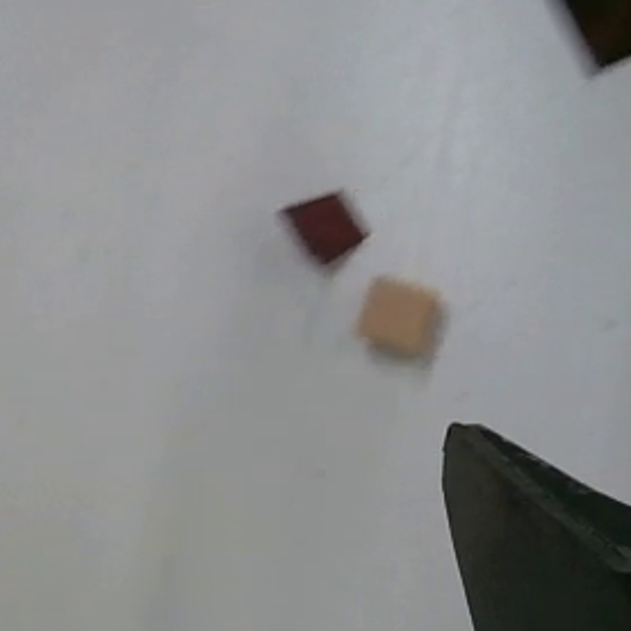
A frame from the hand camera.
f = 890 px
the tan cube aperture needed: 3.4 centimeters.
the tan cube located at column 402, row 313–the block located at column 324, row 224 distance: 6.3 centimeters.
